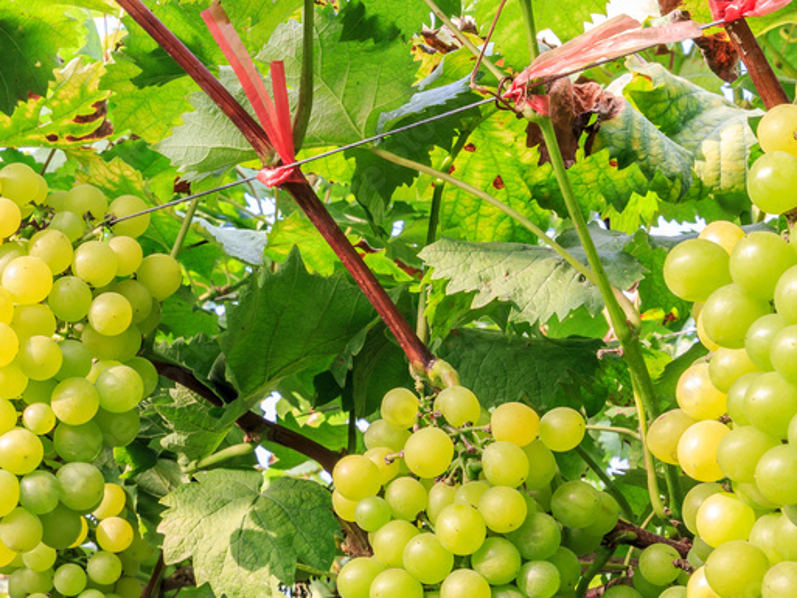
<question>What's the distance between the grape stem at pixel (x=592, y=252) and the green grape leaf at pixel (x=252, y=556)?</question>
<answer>around 19.0 cm</answer>
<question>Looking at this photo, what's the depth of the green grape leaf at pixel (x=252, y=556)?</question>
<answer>around 57.0 cm</answer>
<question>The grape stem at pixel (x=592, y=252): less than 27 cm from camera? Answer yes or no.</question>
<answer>no</answer>
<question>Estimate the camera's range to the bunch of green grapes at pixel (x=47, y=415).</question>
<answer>around 56.4 cm</answer>
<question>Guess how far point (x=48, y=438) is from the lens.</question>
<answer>around 58.6 cm</answer>
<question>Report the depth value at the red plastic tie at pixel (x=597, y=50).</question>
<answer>around 48.4 cm</answer>
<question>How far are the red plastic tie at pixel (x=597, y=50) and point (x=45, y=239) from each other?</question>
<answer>around 24.0 cm</answer>
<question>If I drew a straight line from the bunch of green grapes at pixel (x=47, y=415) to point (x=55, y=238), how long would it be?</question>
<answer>around 7.7 cm</answer>
